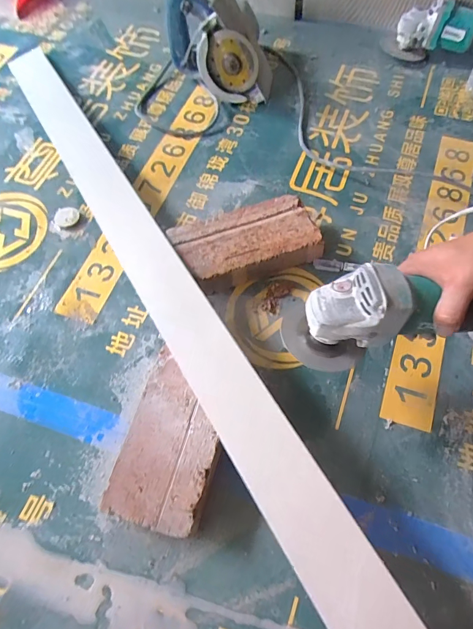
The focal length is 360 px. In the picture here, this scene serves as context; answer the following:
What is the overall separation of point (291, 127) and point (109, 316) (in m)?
0.484

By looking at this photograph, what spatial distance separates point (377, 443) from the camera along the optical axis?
1.431 feet

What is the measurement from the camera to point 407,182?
63.0cm

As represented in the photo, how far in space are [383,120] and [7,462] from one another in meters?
0.838

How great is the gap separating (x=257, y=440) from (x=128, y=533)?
7.60 inches

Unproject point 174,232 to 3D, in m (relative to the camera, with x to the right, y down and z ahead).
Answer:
(-0.091, -0.119, 0.564)

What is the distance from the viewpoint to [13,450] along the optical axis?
0.476 meters

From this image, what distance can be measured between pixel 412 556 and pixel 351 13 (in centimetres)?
108.5

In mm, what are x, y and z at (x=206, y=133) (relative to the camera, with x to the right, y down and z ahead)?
(-52, -334, 716)

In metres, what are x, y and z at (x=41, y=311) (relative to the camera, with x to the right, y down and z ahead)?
(-0.290, -0.001, 0.571)

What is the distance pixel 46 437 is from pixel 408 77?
0.922 meters

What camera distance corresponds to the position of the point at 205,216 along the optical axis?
633 mm

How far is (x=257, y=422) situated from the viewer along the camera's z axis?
40.0 centimetres

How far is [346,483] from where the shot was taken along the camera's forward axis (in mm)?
418

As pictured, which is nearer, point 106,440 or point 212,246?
point 106,440

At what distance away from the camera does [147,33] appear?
87.1 cm

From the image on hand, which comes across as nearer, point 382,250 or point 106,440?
point 106,440

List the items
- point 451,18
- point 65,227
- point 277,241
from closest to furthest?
point 277,241
point 65,227
point 451,18

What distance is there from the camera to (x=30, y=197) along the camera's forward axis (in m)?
0.677

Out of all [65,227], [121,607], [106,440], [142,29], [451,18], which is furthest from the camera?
[142,29]

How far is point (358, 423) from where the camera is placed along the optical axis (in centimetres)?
45.0

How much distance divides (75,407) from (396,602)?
0.433 meters

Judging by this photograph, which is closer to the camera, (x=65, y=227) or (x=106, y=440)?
(x=106, y=440)
